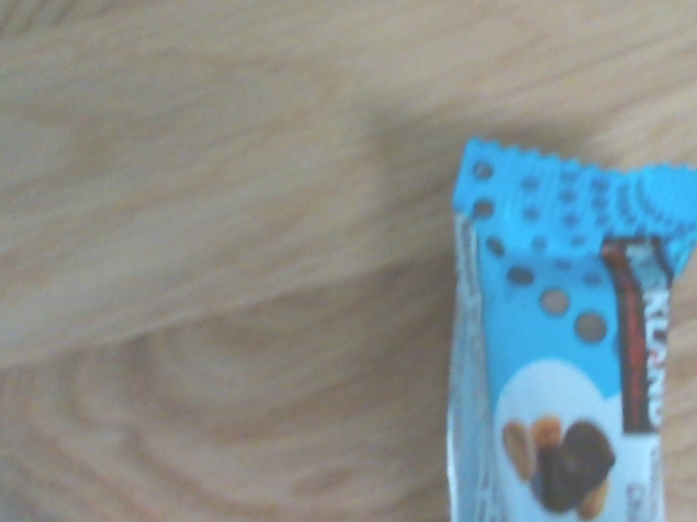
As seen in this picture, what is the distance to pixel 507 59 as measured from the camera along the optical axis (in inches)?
7.42

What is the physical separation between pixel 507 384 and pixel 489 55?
0.192 feet

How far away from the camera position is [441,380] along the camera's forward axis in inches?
7.29

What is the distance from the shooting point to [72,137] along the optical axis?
0.594 ft

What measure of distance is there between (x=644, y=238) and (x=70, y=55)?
10.0 cm

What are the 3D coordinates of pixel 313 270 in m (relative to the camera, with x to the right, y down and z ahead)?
(-0.006, 0.002, 0.184)

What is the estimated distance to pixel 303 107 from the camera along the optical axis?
18.5 cm

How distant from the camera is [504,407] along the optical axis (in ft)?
0.547

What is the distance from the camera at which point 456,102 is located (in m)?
0.187

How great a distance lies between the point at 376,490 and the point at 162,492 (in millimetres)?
36

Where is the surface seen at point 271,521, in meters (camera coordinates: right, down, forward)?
(-0.013, 0.043, 0.182)

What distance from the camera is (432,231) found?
0.186 metres

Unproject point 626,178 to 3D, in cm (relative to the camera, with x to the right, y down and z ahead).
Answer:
(4.4, -1.3, 17.4)

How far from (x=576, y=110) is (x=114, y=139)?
0.263ft

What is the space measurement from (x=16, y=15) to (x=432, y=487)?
10.7cm

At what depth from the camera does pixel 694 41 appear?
19.1cm

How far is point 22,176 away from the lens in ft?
0.591

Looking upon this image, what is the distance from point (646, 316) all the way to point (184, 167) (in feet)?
0.258
